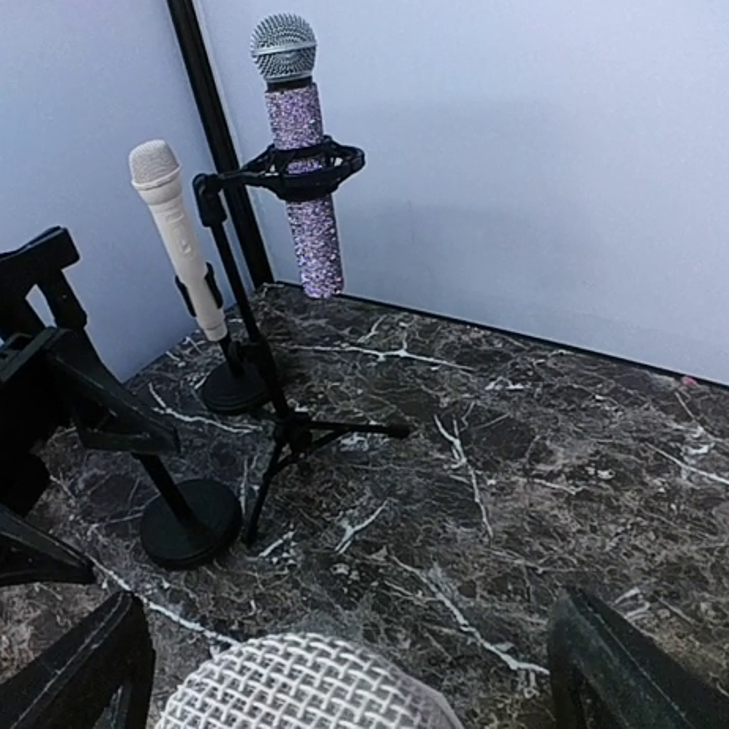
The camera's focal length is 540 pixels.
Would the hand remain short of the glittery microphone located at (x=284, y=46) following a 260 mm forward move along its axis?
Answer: yes
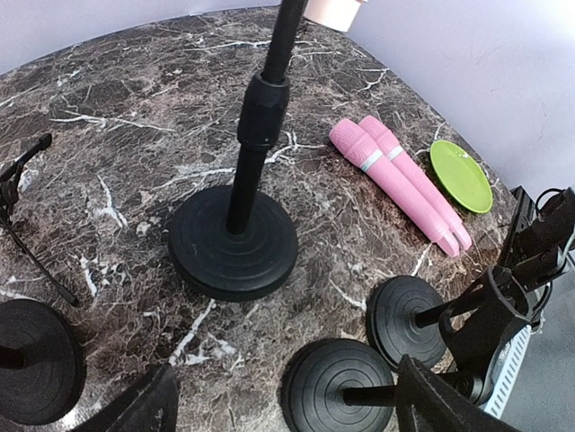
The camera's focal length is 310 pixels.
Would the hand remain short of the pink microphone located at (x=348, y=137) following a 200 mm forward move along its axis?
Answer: yes
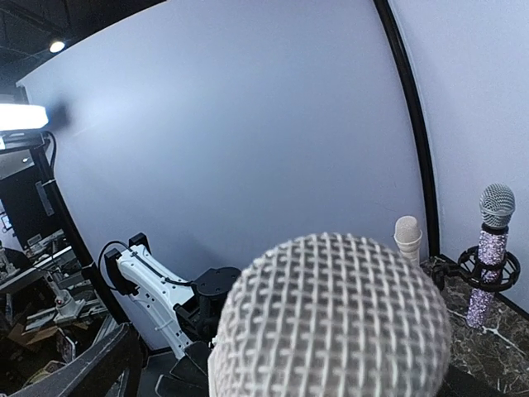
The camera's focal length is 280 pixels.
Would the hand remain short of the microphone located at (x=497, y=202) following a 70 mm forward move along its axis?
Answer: yes
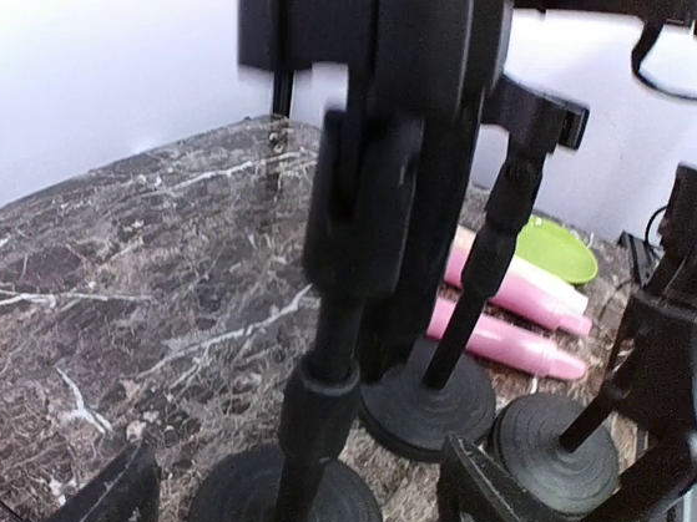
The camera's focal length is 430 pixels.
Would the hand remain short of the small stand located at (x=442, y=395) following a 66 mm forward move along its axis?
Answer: yes
